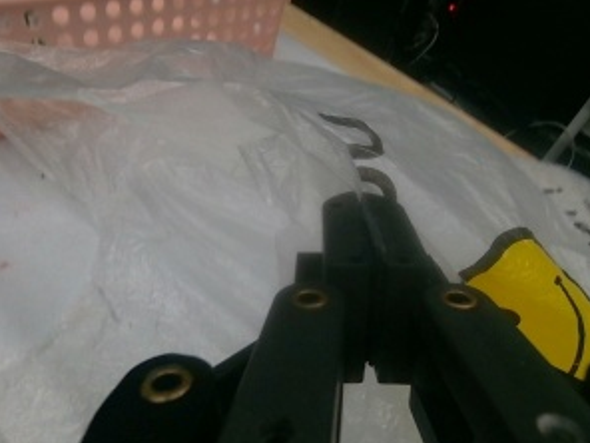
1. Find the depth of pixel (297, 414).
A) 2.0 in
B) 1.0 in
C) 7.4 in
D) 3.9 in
A
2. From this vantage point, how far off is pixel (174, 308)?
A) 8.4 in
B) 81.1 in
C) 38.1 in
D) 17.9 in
A
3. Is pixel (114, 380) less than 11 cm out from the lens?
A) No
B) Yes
A
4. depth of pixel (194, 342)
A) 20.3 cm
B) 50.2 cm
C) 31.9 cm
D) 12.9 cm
A
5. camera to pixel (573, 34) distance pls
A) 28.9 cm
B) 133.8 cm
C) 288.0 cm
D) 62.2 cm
B
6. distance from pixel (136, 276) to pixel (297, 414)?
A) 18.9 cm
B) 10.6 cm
A
